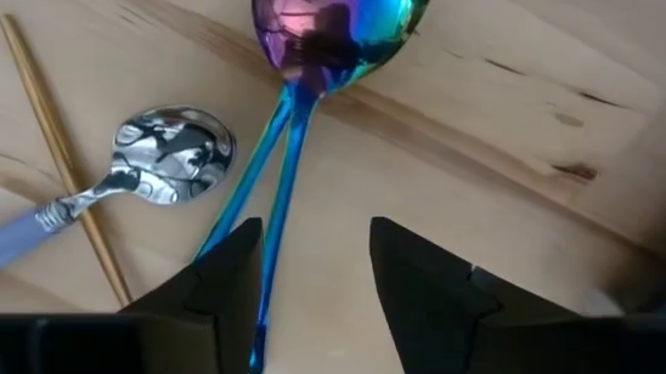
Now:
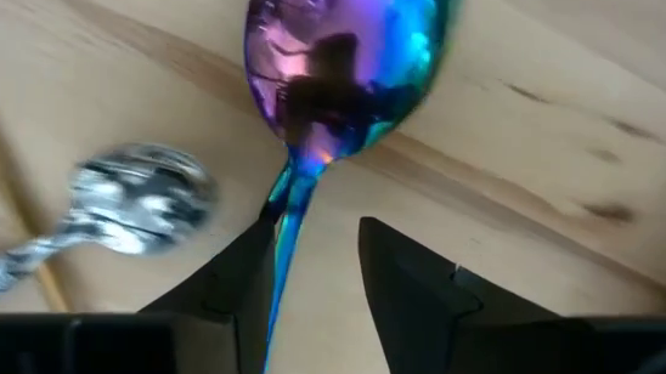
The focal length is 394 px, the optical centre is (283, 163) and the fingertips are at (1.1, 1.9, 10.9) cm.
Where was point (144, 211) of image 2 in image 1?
[174, 162]
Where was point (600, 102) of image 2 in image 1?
[562, 72]
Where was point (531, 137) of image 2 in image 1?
[504, 102]
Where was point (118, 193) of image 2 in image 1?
[152, 147]
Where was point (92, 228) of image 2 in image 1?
[129, 180]
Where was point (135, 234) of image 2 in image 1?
[167, 183]
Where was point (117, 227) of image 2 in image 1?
[151, 177]
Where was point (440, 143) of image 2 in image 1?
[422, 107]
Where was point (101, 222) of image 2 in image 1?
[137, 174]
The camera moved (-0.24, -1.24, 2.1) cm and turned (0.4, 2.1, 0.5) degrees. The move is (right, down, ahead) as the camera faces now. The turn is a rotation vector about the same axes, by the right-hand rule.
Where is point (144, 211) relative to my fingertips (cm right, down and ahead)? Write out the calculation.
Match in image 1: (174, 162)
Lens distortion: small
With the camera's turn undone = (174, 162) rotated by (-0.4, -2.1, -0.5) degrees = (158, 166)
Shift in y = 166 - 211 = -45 px
Pixels from centre = 166 - 163 = 3 px
Depth = (focal length * move down - pixels from centre * move ahead) / shift = (394 * (-1.24) - 3 * 2.1) / (-45) = (-488.56 - 6.3) / (-45) = -494.86 / (-45) = 11.0 cm
Right of the camera = (x - centre x) * depth / focal length = (144 - 283) * 11.0 / 394 = -3.9 cm
Down from the camera = (y - centre y) * depth / focal length = (211 - 163) * 11.0 / 394 = 1.3 cm
Offset = (right, down, depth) - fingertips = (-3.9, 1.3, 11.0) - (1.1, 1.9, 10.9) = (-5.0, -0.6, 0.1) cm
Between the fingers? maybe
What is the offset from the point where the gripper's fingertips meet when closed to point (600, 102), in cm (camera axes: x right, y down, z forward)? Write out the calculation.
Match in image 1: (562, 72)
Lens distortion: small
With the camera's turn undone = (562, 72) rotated by (-0.4, -2.1, -0.5) degrees = (540, 75)
Shift in x = 540 - 600 = -60 px
Pixels from centre = 540 - 283 = 257 px
Depth = (focal length * move right - pixels from centre * move ahead) / shift = (394 * (-0.24) - 257 * 2.1) / (-60) = (-94.56 - 539.7) / (-60) = -634.26 / (-60) = 10.6 cm
Right of the camera ≈ 8.7 cm
Down from the camera ≈ -1.7 cm
Offset = (right, down, depth) - fingertips = (8.7, -1.7, 10.6) - (1.1, 1.9, 10.9) = (7.6, -3.6, -0.3) cm
Between the fingers? no
